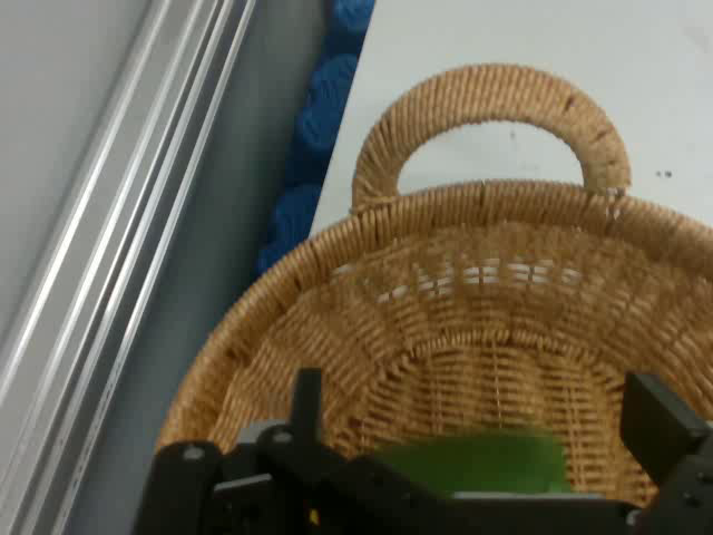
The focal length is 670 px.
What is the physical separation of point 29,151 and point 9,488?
8.49 inches

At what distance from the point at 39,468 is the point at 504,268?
30.3 centimetres

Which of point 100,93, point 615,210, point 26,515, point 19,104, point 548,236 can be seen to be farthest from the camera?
point 100,93

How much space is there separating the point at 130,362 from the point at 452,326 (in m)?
0.281

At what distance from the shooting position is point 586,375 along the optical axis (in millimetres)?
313

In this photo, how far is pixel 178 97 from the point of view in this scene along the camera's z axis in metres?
0.532

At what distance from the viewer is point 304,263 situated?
285 mm

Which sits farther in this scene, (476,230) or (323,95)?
(323,95)

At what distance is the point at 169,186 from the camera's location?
52.2 centimetres

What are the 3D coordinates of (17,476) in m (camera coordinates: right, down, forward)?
(-0.202, 0.125, 0.403)

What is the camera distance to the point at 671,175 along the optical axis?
370 mm

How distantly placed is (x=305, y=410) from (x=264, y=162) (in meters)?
0.685

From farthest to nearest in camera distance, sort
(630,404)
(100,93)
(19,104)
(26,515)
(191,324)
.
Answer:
(191,324) > (100,93) > (19,104) > (26,515) > (630,404)

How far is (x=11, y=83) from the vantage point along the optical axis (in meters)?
0.437

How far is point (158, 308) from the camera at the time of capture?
1.971 feet

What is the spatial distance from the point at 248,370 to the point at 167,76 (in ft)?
1.083

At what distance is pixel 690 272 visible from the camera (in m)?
0.271

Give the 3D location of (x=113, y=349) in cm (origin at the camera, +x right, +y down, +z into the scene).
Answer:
(-16.8, 5.7, 46.6)

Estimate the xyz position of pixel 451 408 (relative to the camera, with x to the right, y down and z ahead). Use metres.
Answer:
(0.044, 0.067, 0.317)

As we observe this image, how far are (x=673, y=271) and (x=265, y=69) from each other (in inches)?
23.75

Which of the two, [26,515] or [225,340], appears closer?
[225,340]

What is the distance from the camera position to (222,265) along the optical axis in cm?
72.0

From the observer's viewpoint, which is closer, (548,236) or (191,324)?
(548,236)
